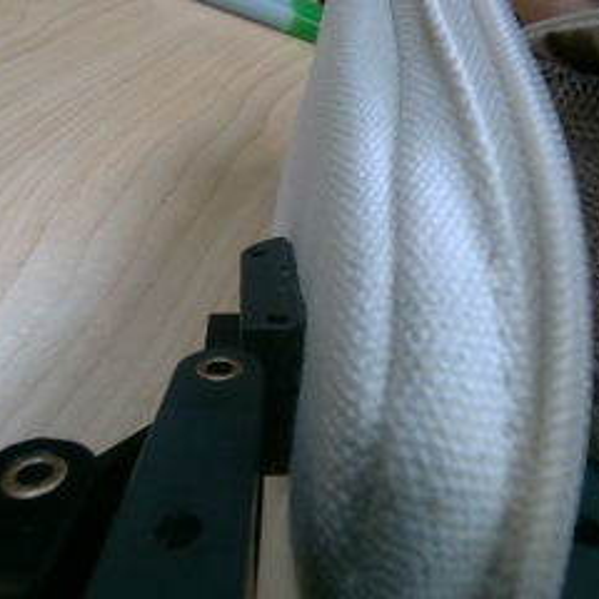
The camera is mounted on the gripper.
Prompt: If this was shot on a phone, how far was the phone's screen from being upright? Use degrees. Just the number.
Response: 47

